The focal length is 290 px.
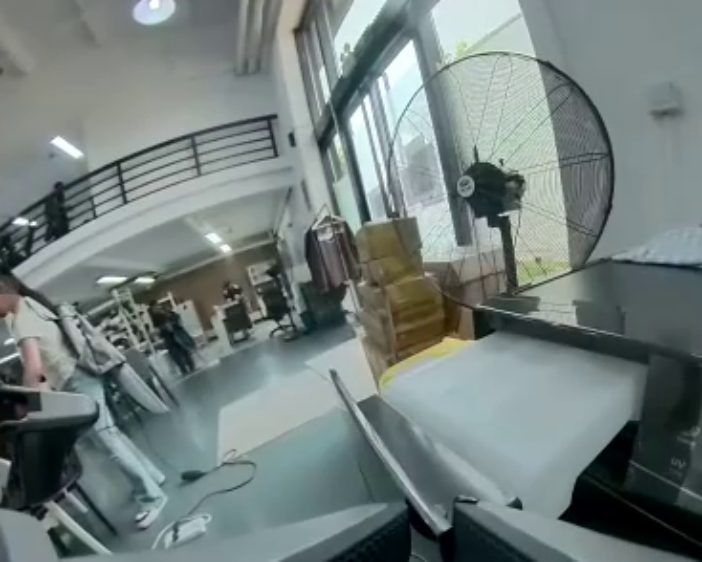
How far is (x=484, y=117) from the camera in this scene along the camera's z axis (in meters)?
0.799

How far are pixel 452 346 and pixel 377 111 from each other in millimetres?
2431

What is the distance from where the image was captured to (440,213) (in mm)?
2093

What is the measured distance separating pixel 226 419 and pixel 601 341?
2714 mm

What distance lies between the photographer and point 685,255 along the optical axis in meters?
0.246

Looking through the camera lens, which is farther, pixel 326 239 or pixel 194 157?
pixel 194 157

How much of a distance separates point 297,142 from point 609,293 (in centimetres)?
471.8

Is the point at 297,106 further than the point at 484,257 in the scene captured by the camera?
Yes

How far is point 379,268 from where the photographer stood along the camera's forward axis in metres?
1.278

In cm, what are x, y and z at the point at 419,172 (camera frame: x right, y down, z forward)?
(50.0, -86.0, 224.5)

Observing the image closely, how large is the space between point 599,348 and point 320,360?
296.2cm

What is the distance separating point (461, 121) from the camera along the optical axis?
1.712m

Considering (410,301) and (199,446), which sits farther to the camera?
(199,446)

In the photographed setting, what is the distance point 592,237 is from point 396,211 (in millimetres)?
2159

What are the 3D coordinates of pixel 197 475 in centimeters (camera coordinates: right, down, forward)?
(-107.5, 116.1, 158.9)

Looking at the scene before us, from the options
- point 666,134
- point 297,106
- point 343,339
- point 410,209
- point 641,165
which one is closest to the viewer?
point 666,134

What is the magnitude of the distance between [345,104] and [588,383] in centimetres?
364.4

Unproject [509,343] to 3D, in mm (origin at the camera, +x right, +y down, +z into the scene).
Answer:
(152, 56, 245)

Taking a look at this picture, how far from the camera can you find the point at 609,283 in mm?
257

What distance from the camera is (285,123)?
15.696 ft

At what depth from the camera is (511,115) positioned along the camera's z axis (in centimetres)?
73.8

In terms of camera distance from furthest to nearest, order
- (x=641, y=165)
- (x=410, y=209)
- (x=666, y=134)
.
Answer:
(x=410, y=209) → (x=641, y=165) → (x=666, y=134)

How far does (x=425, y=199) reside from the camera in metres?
2.252
